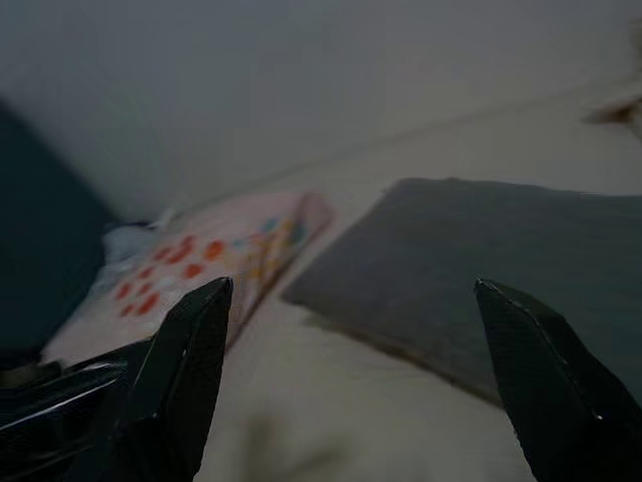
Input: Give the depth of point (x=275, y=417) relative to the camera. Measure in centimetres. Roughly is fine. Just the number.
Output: 46
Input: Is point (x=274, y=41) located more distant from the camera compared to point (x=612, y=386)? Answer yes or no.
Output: yes
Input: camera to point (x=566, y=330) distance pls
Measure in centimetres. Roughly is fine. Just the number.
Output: 8
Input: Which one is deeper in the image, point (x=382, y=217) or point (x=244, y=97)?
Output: point (x=244, y=97)
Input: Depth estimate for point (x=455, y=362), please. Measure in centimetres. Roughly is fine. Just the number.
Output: 34
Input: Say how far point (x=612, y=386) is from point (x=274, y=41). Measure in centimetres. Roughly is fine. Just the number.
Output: 89
